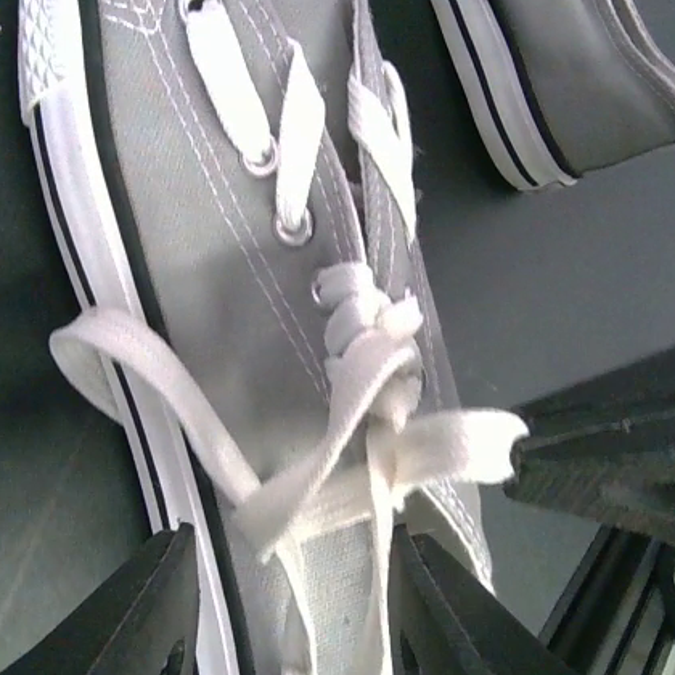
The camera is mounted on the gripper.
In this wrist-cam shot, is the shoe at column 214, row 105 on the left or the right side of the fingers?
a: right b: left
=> b
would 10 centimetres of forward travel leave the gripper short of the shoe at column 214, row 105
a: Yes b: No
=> b
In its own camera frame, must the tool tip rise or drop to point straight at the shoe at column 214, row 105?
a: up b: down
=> a
